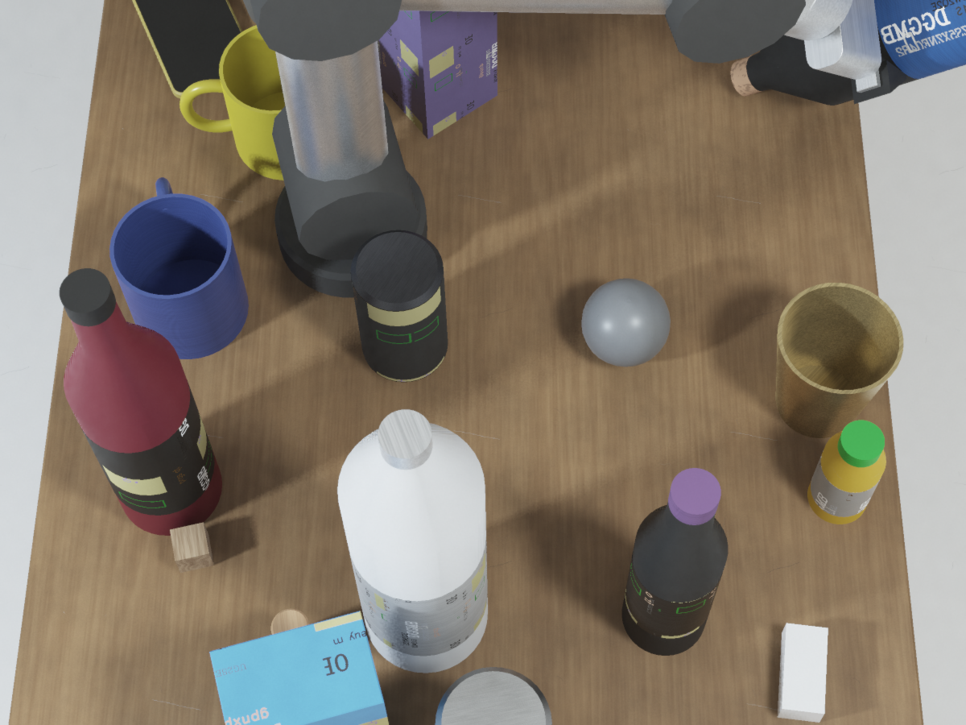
Q: Which is more close to camera, the bottle at (417, 541) or the cup at (833, 356)?
A: the bottle
Q: From the camera, how far is the block at (191, 547)? A rough figure will do.
A: 1.3 metres
Q: Do you know how wide the cup at (833, 356) is? A rough figure will do.
A: 0.1 metres
Q: In this image, is the block at (191, 547) narrower than 0.011 metres?
A: no
